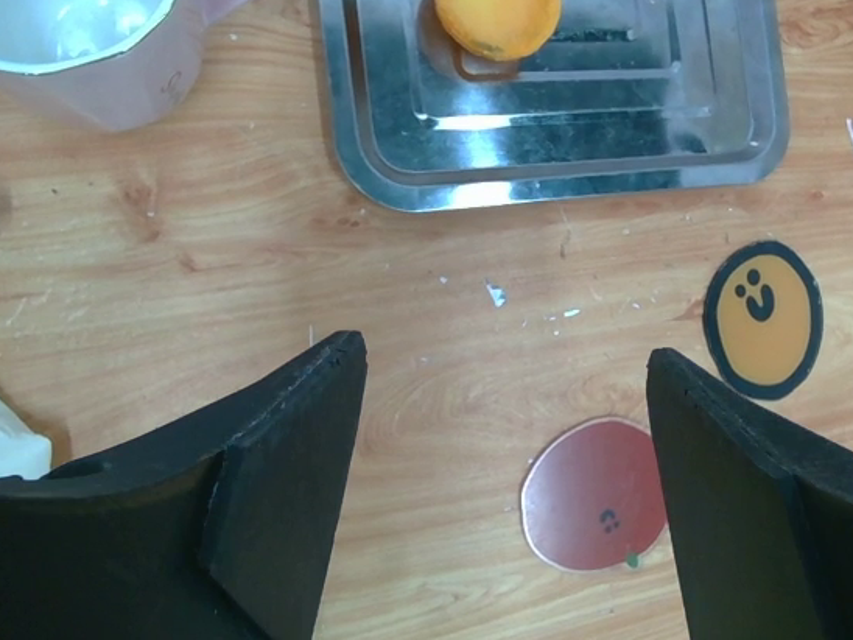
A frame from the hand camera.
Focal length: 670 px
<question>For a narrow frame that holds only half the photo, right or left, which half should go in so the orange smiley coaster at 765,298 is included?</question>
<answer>right</answer>
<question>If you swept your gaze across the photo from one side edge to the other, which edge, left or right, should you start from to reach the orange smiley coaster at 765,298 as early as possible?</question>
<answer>right</answer>
